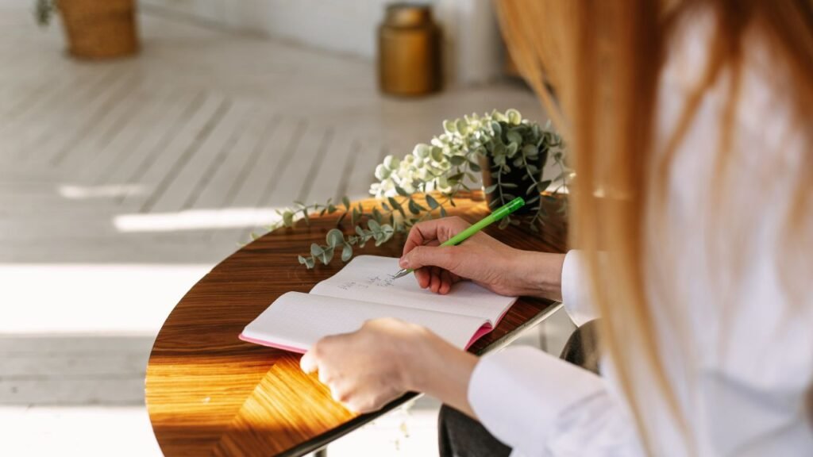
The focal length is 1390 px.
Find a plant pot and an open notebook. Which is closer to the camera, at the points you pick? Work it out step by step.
Plant pot: at (511, 184), depth ~ 143.6 cm
Open notebook: at (374, 301), depth ~ 127.2 cm
Depths: 127.2 < 143.6
Closer to the camera: open notebook
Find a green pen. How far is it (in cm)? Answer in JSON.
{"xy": [477, 228], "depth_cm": 131.3}
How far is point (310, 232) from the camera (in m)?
1.450
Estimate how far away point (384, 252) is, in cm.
139.9
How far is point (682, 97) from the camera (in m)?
0.915
